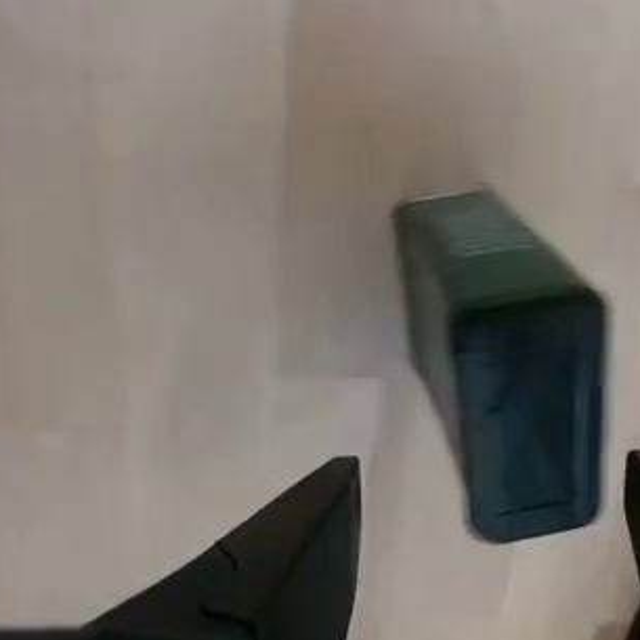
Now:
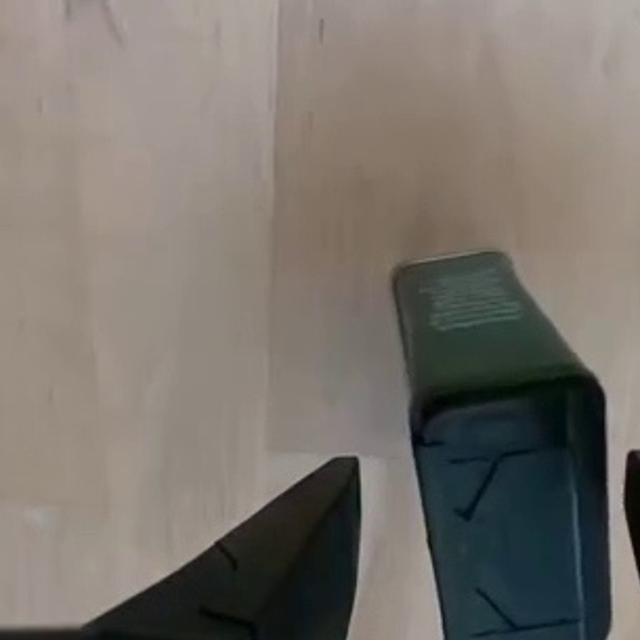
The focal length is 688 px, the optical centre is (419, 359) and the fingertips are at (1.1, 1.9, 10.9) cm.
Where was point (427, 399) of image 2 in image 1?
[460, 312]
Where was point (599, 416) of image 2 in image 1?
[603, 326]
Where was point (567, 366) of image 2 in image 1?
[579, 285]
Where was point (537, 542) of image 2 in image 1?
[547, 434]
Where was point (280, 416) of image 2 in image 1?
[288, 346]
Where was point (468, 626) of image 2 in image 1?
[491, 507]
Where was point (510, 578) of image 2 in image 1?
[524, 465]
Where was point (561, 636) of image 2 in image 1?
[558, 515]
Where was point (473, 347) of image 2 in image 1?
[495, 270]
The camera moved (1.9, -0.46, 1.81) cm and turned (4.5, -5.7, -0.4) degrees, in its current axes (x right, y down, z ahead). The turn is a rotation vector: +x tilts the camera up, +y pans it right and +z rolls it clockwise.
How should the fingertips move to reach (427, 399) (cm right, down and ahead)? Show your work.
Same point in image 1: (460, 312)
Lens distortion: small
Corrected for the turn = (460, 312) rotated by (-4.5, 5.7, 0.4) degrees = (529, 366)
Parallax in x = 529 - 427 = 102 px
Pixels from centre = 529 - 419 = 110 px
Depth = (focal length * move right - pixels from centre * move ahead) / parallax = (688 * 1.9 - 110 * 1.81) / 102 = (1307.2 - 199.1) / 102 = 1108.1 / 102 = 10.9 cm
Right of the camera = (x - centre x) * depth / focal length = (427 - 419) * 10.9 / 688 = 0.1 cm
Down from the camera = (y - centre y) * depth / focal length = (399 - 359) * 10.9 / 688 = 0.6 cm
Offset = (right, down, depth) - fingertips = (0.1, 0.6, 10.9) - (1.1, 1.9, 10.9) = (-1.0, -1.3, 0.0) cm
Between the fingers? maybe
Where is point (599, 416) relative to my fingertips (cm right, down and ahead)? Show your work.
Same point in image 1: (603, 326)
Lens distortion: small
Corrected for the turn = (603, 326) rotated by (-4.5, 5.7, 0.4) degrees = (679, 381)
Parallax in x = 679 - 599 = 80 px
Pixels from centre = 679 - 419 = 260 px
Depth = (focal length * move right - pixels from centre * move ahead) / parallax = (688 * 1.9 - 260 * 1.81) / 80 = (1307.2 - 470.6) / 80 = 836.6 / 80 = 10.5 cm
Right of the camera = (x - centre x) * depth / focal length = (599 - 419) * 10.5 / 688 = 2.7 cm
Down from the camera = (y - centre y) * depth / focal length = (416 - 359) * 10.5 / 688 = 0.9 cm
Offset = (right, down, depth) - fingertips = (2.7, 0.9, 10.5) - (1.1, 1.9, 10.9) = (1.6, -1.0, -0.4) cm
Between the fingers? maybe
